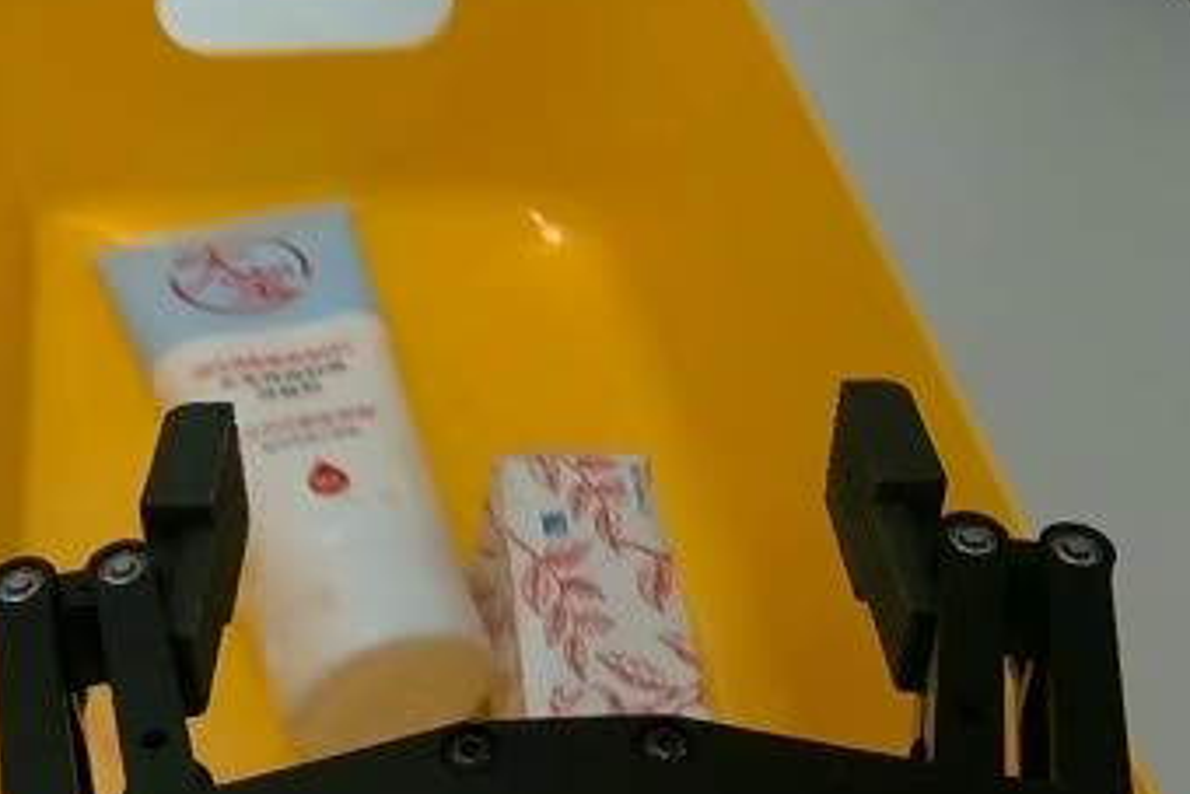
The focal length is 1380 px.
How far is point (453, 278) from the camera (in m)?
0.378
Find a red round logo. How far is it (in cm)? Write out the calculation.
Pixel: (253, 271)
Edges: (173, 274), (309, 274)
Size in the image = 309 - 173 = 136 px
True size: about 3.2 cm
Depth = focal length * true size / size in the image = 1380 * 3.2 / 136 = 32.5 cm
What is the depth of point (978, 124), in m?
0.453
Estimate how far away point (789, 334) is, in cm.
28.8
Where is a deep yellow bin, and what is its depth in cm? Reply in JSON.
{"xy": [624, 253], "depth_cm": 37.4}
